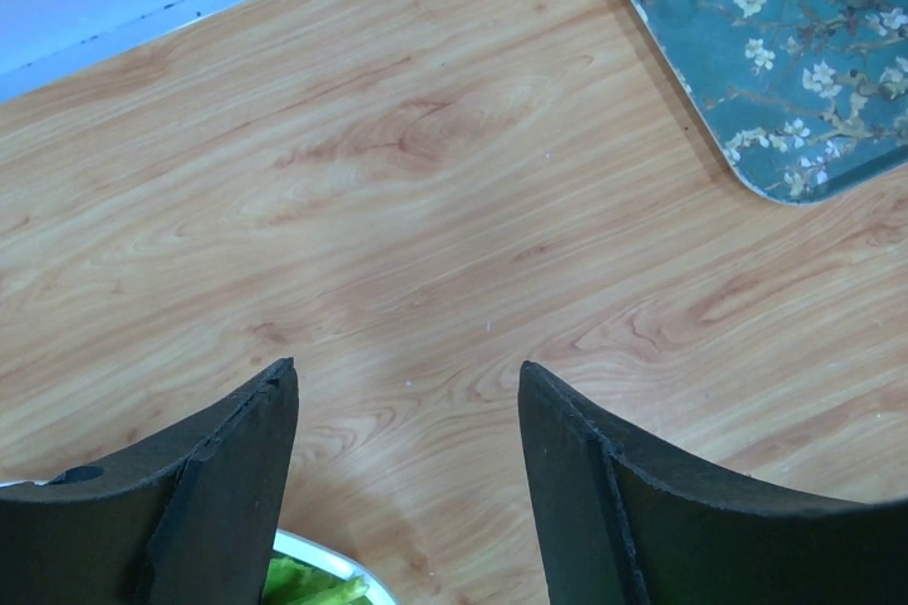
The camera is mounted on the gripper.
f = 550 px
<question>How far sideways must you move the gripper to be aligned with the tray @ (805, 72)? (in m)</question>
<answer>right: 0.270 m</answer>
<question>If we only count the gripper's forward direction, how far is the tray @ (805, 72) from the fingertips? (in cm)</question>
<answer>27.9 cm</answer>
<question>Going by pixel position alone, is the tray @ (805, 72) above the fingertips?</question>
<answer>yes</answer>
